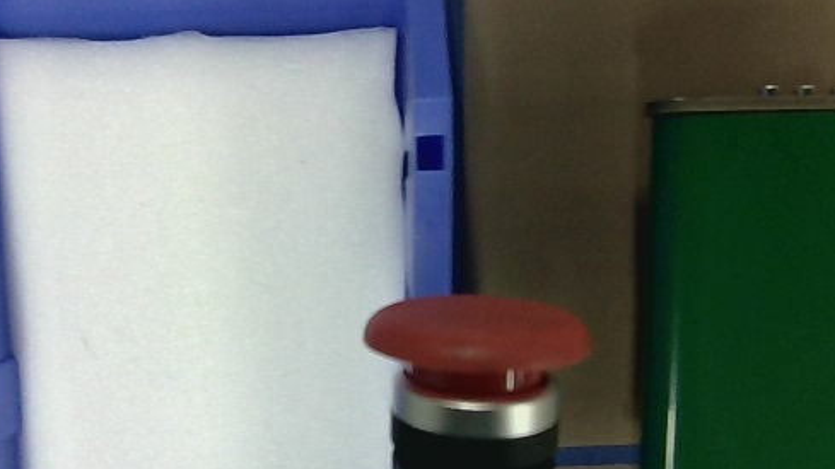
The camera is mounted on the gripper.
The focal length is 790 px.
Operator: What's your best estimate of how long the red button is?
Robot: 3.9 centimeters
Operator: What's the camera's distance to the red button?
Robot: 13.3 centimeters
